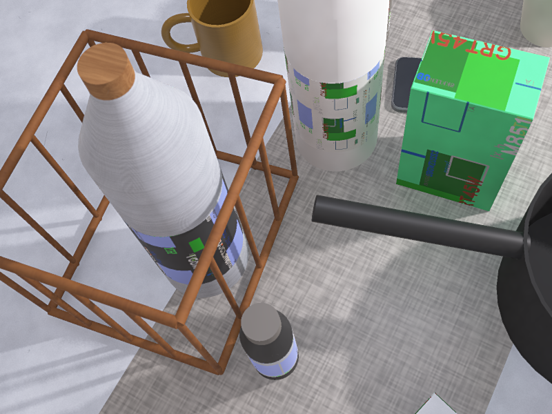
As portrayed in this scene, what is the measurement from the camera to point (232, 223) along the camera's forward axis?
1.835 ft

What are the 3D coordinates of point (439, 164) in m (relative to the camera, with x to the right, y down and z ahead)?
(0.152, -0.039, 0.603)

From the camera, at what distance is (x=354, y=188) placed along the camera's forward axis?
67.2 centimetres

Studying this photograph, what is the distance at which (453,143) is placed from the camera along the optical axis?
564mm

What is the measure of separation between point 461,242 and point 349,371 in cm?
16.8

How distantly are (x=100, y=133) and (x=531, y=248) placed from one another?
16.72 inches

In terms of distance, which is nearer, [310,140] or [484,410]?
[484,410]

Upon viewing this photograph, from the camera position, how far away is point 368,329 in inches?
23.93

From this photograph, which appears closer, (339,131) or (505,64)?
(505,64)

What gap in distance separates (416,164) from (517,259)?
5.40 inches

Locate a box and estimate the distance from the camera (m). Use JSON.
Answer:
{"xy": [468, 117], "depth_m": 0.524}

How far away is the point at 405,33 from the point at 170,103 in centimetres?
41.9

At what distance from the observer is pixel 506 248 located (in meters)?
0.510

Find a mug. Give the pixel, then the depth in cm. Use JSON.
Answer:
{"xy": [220, 38], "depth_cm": 68.8}

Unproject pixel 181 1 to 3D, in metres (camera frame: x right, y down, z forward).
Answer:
(-0.118, -0.255, 0.806)

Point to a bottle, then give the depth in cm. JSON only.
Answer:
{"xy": [268, 341], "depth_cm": 49.5}

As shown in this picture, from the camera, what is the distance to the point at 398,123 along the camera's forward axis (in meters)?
0.700

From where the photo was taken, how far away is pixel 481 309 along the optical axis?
1.987 feet

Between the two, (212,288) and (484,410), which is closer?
(484,410)

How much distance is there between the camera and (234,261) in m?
0.604
